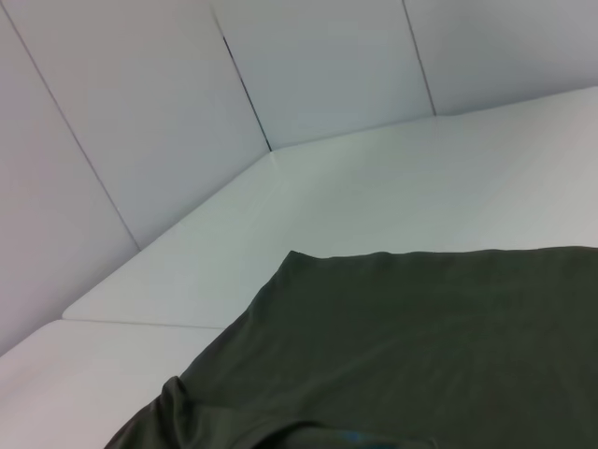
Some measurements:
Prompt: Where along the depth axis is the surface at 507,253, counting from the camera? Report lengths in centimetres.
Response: about 52.5 centimetres

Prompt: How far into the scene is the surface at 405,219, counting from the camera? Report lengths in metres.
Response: about 0.675 metres

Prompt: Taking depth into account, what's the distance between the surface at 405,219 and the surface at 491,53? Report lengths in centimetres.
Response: about 37.0 centimetres

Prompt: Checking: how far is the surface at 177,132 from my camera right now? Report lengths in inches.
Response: about 40.9 inches

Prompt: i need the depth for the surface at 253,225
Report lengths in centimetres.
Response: about 86.3 centimetres

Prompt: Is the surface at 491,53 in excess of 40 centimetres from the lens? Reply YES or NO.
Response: YES

